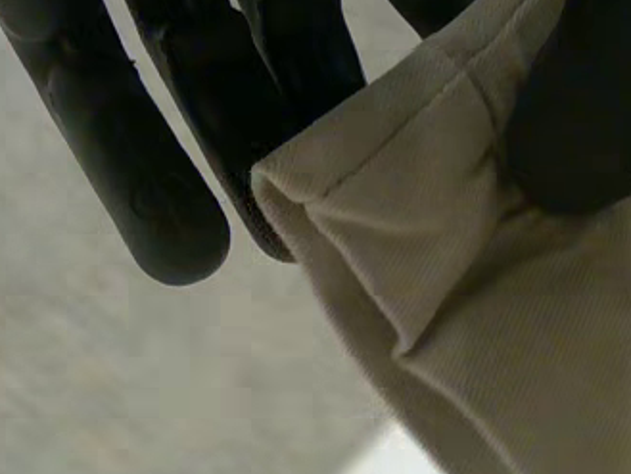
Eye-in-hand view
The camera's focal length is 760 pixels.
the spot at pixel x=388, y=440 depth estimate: 53.9 cm
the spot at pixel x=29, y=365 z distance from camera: 53.0 cm
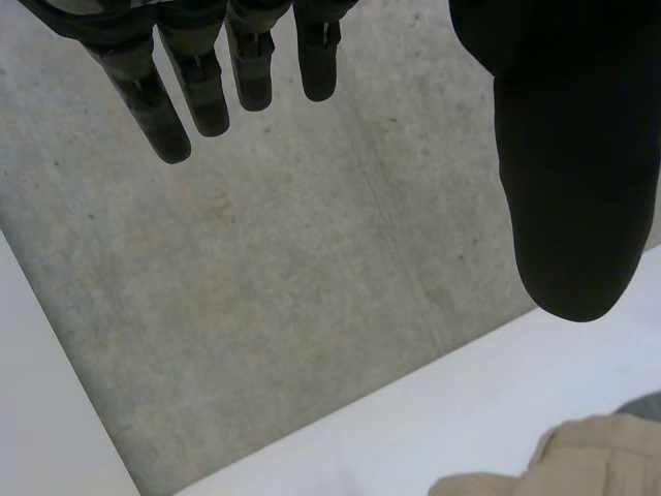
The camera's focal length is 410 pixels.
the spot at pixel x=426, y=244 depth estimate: 72.8 cm
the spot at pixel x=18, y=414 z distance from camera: 48.8 cm
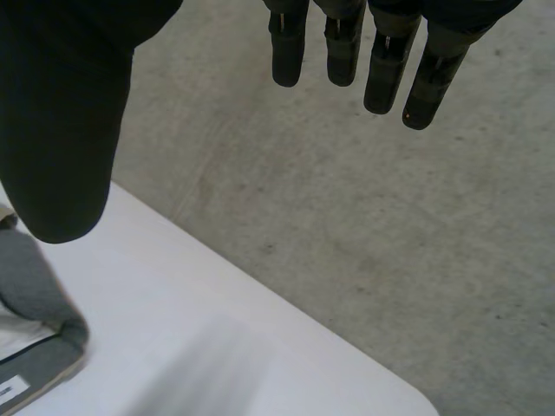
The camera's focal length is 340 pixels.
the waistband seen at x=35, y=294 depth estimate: 36.9 cm
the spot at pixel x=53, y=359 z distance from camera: 31.9 cm
